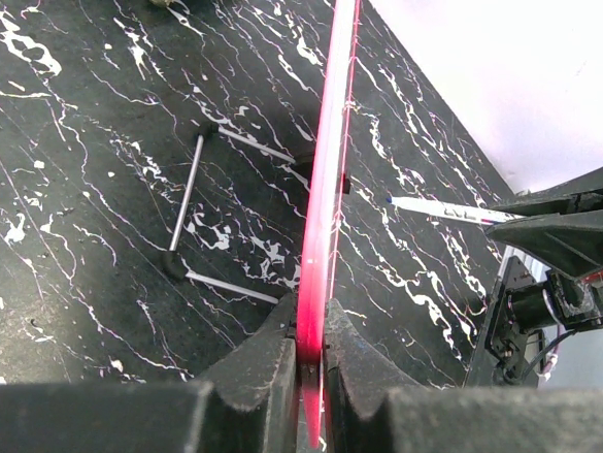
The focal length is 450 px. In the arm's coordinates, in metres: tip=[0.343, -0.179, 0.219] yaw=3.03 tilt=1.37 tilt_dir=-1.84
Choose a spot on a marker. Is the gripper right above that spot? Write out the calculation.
Marker: pixel (468, 214)
Spot straight below the gripper: (123, 383)
Error right in the picture ≈ 0.160 m
Error up in the picture ≈ 0.106 m
Picture right, in the arm's axes = (cos(yaw), sin(yaw)) = (cos(3.03), sin(3.03)) = (-0.994, 0.111)
Picture up, in the arm's axes = (-sin(yaw), cos(yaw)) = (-0.111, -0.994)
Move = error right · picture right + error up · picture up = 0.160 · (-0.994, 0.111) + 0.106 · (-0.111, -0.994) = (-0.171, -0.088) m
Goal = tip + move = (0.343, -0.179) + (-0.171, -0.088) = (0.172, -0.267) m
Distance to move = √((-0.171)² + (-0.088)²) = 0.192 m
Lined up (within 0.02 m)? 0.192 ≥ 0.02, so no
